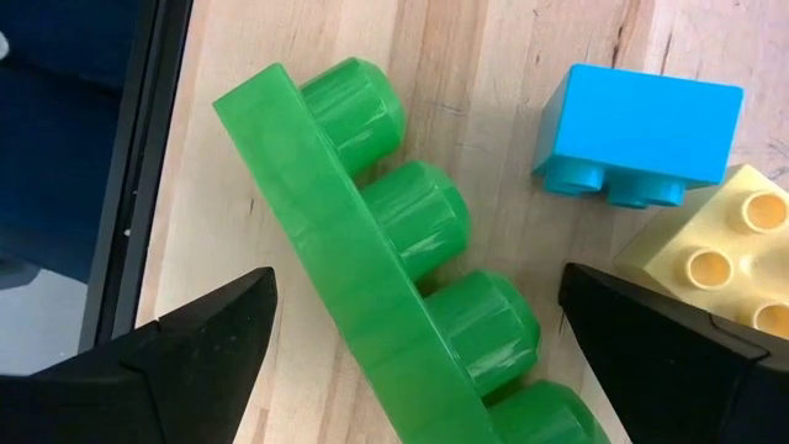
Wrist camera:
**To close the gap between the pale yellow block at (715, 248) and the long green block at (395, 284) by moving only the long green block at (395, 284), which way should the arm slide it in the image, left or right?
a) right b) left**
a)

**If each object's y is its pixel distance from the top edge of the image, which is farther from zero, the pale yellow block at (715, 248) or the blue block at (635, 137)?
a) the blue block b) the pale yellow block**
b)

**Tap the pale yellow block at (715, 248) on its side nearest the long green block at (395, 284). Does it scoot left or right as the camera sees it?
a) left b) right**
b)

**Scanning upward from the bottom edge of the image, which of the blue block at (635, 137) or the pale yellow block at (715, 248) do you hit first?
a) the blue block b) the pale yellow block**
b)

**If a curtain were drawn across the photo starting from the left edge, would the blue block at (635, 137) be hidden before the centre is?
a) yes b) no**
b)

